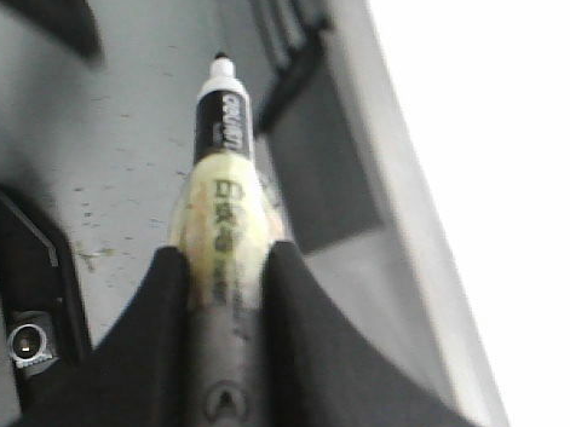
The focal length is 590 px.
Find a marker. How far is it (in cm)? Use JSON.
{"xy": [225, 226], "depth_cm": 11.5}
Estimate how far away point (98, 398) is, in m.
0.068
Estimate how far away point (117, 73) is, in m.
1.142
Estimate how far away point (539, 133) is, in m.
0.227
